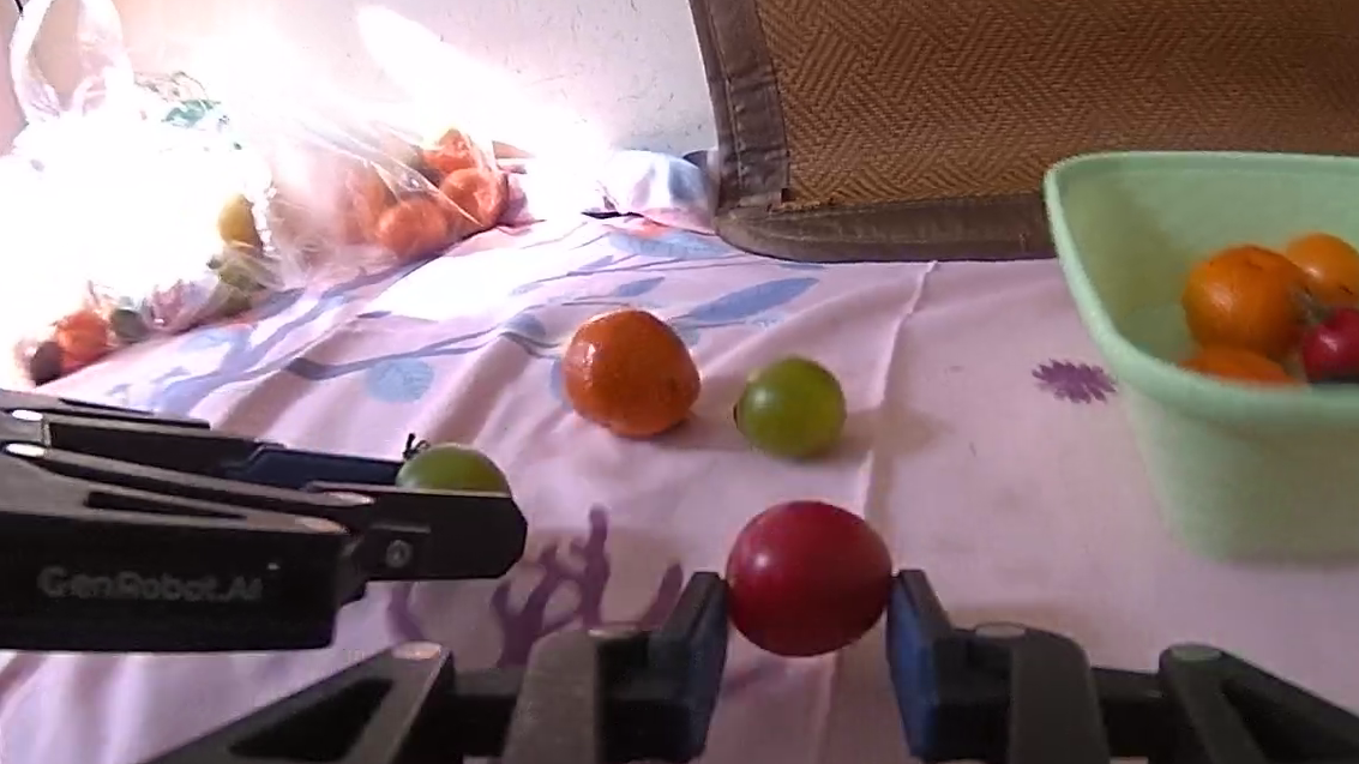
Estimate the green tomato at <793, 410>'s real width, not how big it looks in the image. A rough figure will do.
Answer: 3 cm.
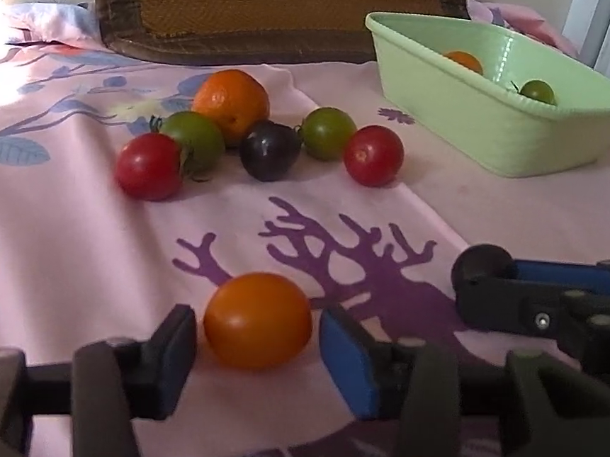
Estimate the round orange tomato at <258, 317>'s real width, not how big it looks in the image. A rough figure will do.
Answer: 3 cm.
